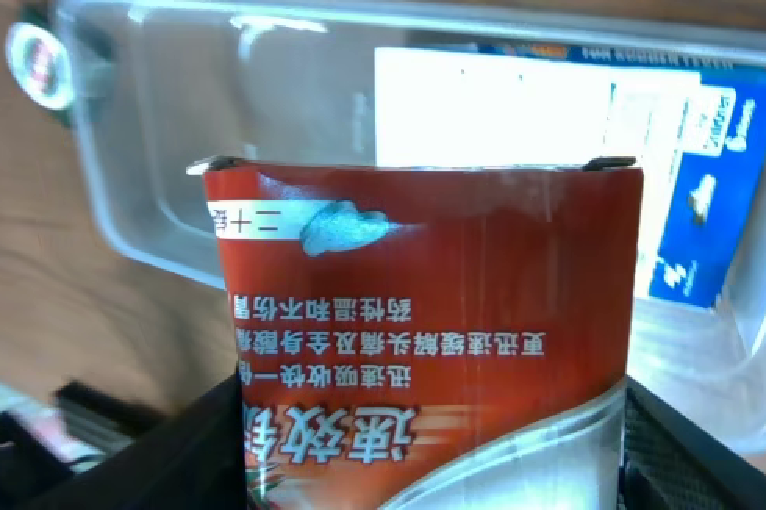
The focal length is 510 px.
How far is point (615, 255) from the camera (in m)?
0.074
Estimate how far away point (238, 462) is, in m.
0.080
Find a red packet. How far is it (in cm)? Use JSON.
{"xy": [430, 285], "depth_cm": 7.3}
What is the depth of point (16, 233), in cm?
49.0
